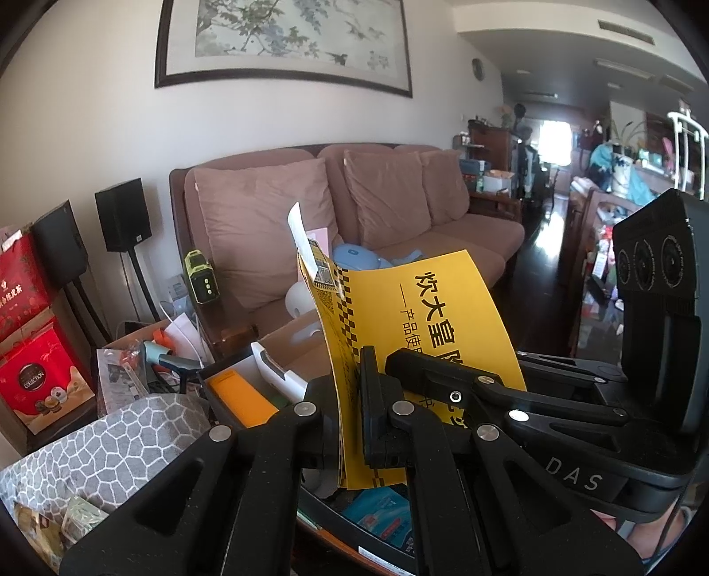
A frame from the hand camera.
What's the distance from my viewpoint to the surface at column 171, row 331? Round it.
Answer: ~0.70 m
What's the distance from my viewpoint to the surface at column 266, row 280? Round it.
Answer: ~0.87 m
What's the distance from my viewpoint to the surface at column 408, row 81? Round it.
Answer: ~1.60 m
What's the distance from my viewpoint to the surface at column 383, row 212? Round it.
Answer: ~1.29 m
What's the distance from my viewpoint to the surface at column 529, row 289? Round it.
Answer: ~1.75 m
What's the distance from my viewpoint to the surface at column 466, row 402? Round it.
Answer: ~0.10 m
